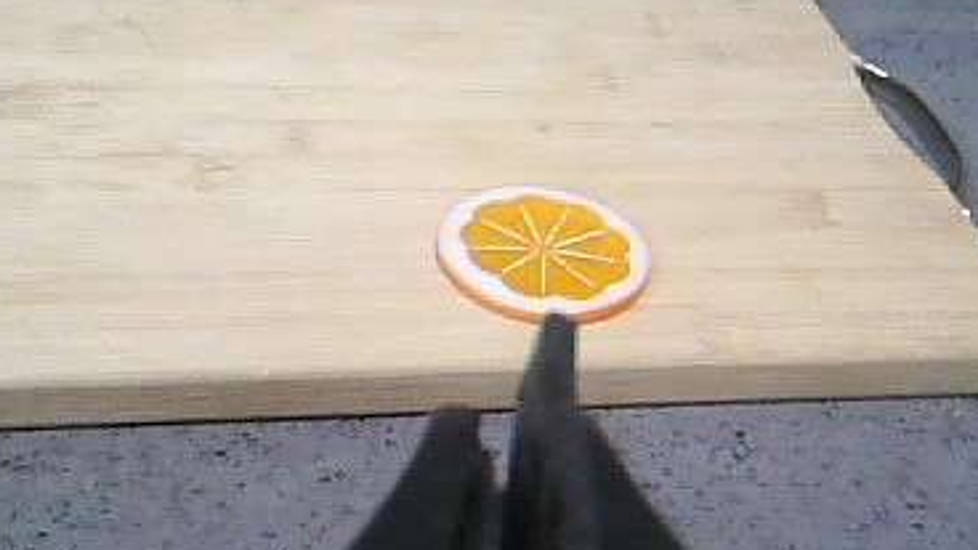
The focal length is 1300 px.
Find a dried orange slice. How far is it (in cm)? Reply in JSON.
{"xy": [532, 253], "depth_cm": 35.0}
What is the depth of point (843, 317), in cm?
35.0
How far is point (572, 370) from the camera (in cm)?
12.5
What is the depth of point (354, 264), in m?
0.345
